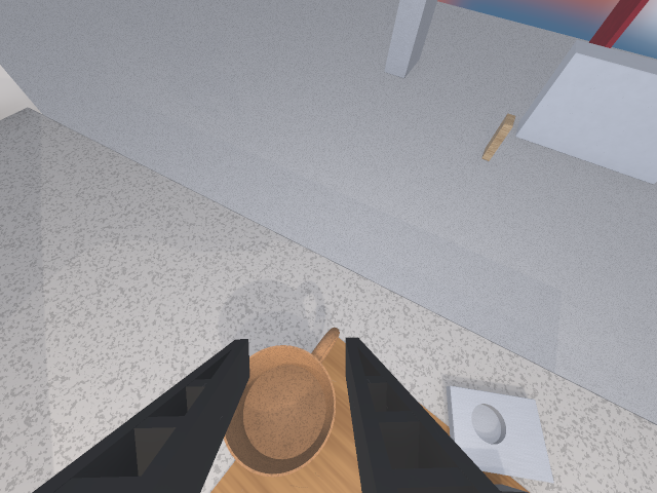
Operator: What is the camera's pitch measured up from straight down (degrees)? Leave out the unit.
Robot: 33
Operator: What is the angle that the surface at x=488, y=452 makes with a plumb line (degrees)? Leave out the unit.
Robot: 90
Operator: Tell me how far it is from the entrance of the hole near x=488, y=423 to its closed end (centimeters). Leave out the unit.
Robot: 0.9
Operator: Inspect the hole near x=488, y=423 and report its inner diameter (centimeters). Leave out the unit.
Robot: 3.4
